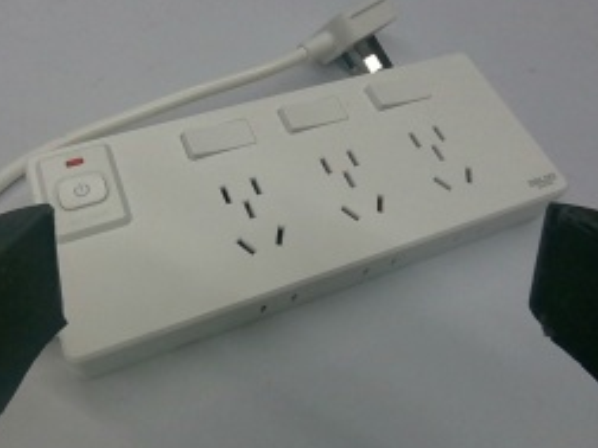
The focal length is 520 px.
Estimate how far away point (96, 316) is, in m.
0.173
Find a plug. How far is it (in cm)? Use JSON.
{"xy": [342, 43], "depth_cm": 25.2}
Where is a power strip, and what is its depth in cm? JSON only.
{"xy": [238, 209], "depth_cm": 19.9}
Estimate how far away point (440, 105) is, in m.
0.235
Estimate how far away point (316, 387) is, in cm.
19.1
